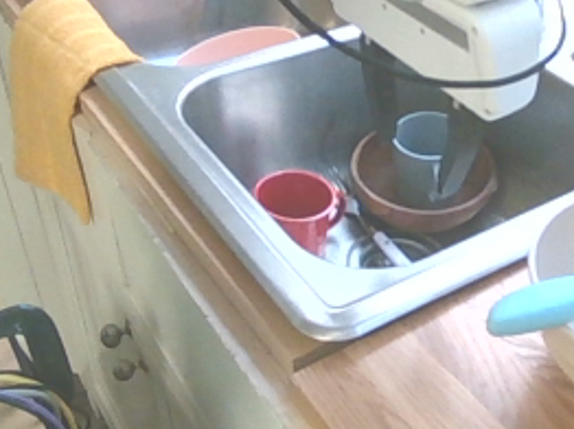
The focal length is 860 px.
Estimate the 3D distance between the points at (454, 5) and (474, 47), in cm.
3.0
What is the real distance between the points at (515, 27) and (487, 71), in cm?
3.1
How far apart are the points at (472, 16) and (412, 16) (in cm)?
7.6
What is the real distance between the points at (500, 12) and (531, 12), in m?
0.022
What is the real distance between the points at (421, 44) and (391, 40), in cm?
3.8
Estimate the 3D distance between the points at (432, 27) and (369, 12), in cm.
7.8
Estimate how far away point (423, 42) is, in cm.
58.3
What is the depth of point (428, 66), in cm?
58.8
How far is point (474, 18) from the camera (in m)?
0.515
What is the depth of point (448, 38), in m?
0.558
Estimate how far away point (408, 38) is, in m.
0.597
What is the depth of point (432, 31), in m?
0.570
